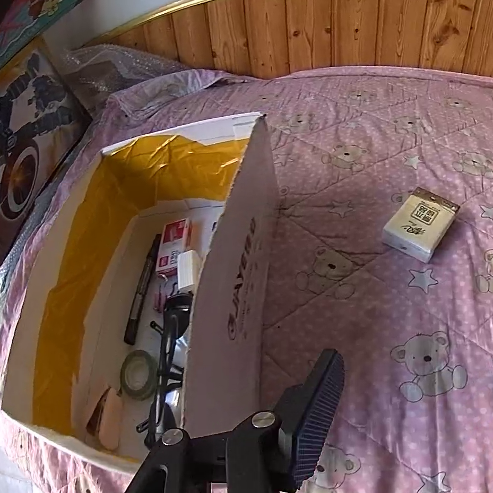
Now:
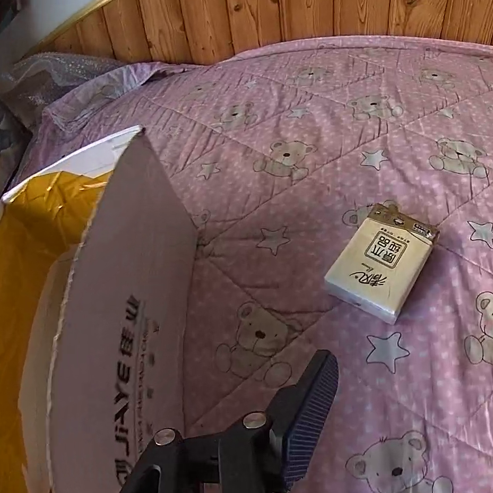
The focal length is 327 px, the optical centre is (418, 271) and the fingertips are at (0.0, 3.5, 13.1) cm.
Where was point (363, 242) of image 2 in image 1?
[409, 208]
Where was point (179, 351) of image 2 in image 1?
[266, 277]
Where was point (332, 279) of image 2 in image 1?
[388, 229]
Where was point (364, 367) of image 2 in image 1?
[406, 289]
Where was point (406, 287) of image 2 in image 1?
[436, 240]
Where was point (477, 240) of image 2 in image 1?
[486, 217]
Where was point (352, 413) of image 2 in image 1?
[396, 317]
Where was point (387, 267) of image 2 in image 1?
[425, 224]
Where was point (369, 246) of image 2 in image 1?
[413, 211]
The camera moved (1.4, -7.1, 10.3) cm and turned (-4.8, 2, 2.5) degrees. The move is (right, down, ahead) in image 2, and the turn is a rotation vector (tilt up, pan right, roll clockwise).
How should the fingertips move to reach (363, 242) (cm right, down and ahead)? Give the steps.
In image 1: (409, 208)
Lens distortion: small
Corrected for the turn = (409, 208) rotated by (4.8, -2, -2.5) degrees = (394, 180)
Disparity in y = 180 - 242 = -62 px
Pixels from centre = 180 - 271 = -91 px
Depth = (focal length * move down - pixels from centre * move ahead) / disparity = (327 * (-7.1) - (-91) * 10.3) / (-62) = (-2321.7 - (-937.3)) / (-62) = -1384.4 / (-62) = 22.3 cm
Right of the camera = (x - centre x) * depth / focal length = (363 - 418) * 22.3 / 327 = -3.8 cm
Down from the camera = (y - centre y) * depth / focal length = (242 - 271) * 22.3 / 327 = -2.0 cm
From the fingertips = (right, down, depth) - fingertips = (-3.8, -2.0, 22.3) - (0.0, 3.5, 13.1) = (-3.8, -5.5, 9.2) cm
Between the fingers? no
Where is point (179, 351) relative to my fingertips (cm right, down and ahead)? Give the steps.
In image 1: (266, 277)
Lens distortion: too large to triangulate
Estimated depth: about 18.0 cm
Right of the camera: about -16.9 cm
Down from the camera: about 5.7 cm
From the fingertips = (right, down, depth) - fingertips = (-16.9, 5.7, 18.0) - (0.0, 3.5, 13.1) = (-16.9, 2.2, 4.9) cm
Between the fingers? no
